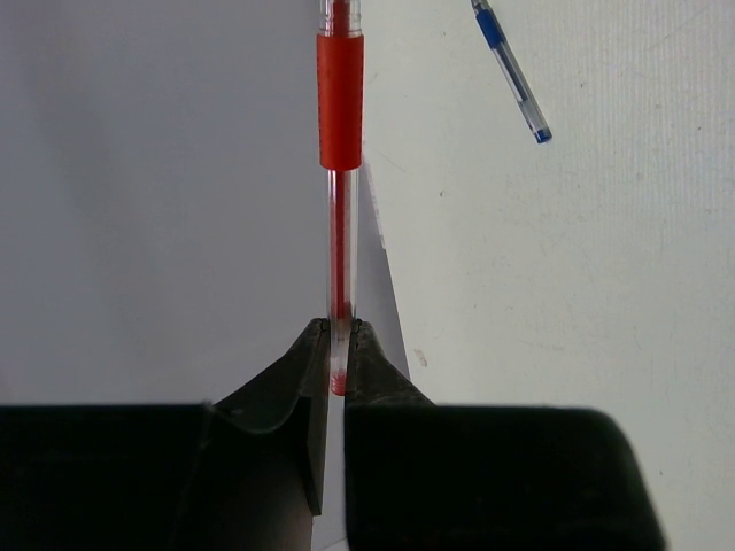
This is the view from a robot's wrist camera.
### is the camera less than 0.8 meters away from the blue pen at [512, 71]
yes

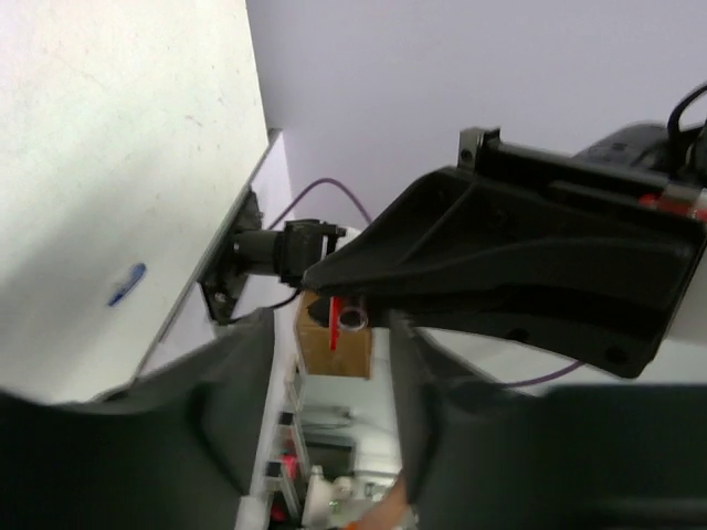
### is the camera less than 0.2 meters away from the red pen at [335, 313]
yes

